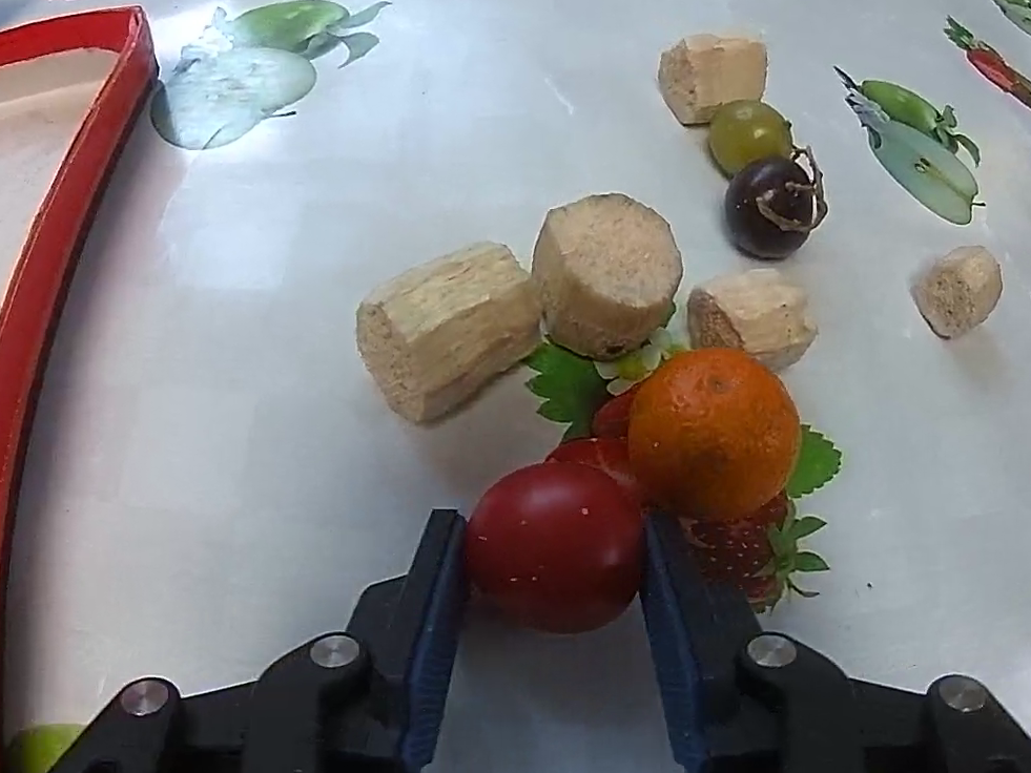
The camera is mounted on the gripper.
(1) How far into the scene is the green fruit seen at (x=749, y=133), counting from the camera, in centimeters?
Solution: From the viewpoint of this photo, the green fruit seen at (x=749, y=133) is 17.9 centimeters away.
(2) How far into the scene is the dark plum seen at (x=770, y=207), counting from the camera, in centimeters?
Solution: From the viewpoint of this photo, the dark plum seen at (x=770, y=207) is 15.9 centimeters away.
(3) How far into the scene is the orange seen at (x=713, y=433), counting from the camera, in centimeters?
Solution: From the viewpoint of this photo, the orange seen at (x=713, y=433) is 11.9 centimeters away.
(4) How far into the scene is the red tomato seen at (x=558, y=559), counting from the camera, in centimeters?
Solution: From the viewpoint of this photo, the red tomato seen at (x=558, y=559) is 10.4 centimeters away.
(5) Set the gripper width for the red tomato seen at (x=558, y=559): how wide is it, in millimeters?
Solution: The red tomato seen at (x=558, y=559) is roughly 31 millimeters across.
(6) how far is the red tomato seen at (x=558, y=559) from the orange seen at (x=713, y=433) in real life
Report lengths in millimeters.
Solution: The straight-line distance between the orange seen at (x=713, y=433) and the red tomato seen at (x=558, y=559) is 38 millimeters.
